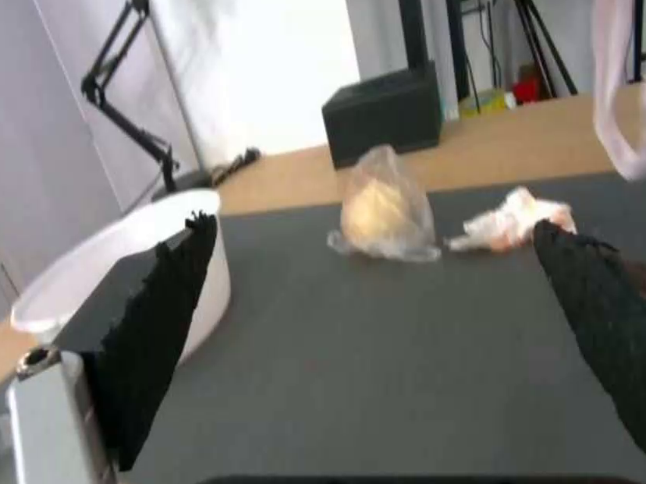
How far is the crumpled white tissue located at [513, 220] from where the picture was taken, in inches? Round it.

15 in, roughly.

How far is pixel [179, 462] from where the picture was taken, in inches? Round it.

13 in, roughly.

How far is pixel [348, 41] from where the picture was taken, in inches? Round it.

31 in, roughly.

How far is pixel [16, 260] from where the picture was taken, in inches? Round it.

42 in, roughly.

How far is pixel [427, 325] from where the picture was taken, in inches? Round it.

13 in, roughly.

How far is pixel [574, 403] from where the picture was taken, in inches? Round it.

9 in, roughly.

